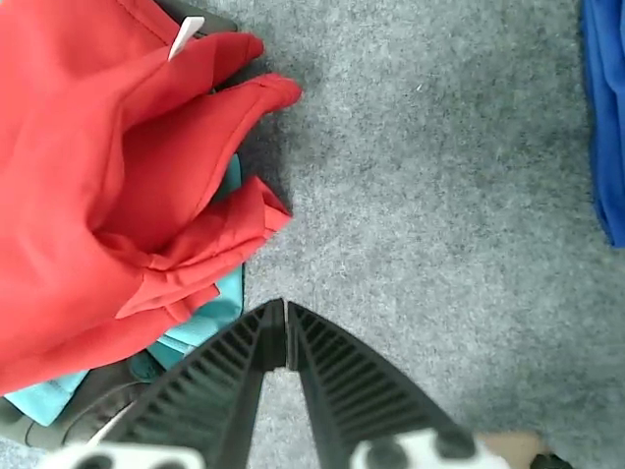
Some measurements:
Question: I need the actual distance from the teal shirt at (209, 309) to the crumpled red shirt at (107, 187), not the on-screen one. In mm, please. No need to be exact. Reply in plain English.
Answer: A straight line from the teal shirt at (209, 309) to the crumpled red shirt at (107, 187) would be 130 millimetres long.

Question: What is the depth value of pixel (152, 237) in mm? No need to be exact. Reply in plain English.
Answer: Pixel (152, 237) appears at a camera distance of 146 millimetres.

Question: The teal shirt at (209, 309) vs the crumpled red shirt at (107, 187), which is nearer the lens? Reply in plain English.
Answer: Comparing how far the teal shirt at (209, 309) and the crumpled red shirt at (107, 187) are from the camera, the nearer is the crumpled red shirt.

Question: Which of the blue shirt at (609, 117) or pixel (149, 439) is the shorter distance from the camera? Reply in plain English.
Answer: Of the blue shirt at (609, 117) and pixel (149, 439), the one in front from the camera's view is pixel (149, 439).

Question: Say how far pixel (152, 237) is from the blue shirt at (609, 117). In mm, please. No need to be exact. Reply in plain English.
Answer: Pixel (152, 237) and the blue shirt at (609, 117) sit about 213 millimetres from each other.

